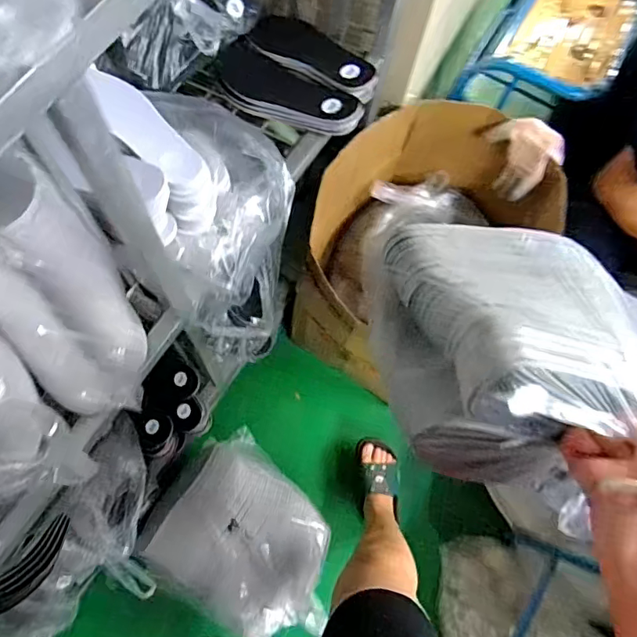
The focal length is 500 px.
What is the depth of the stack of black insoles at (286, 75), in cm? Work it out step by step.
Endpoints: (224, 51), (369, 98)
True size ≈ 23.2 cm
Size in the image = √((369 - 224)² + (98 - 51)²) = 152 px
Distance from the camera = focal length · true size / size in the image = 500 · 23.2 / 152 = 76.3 cm
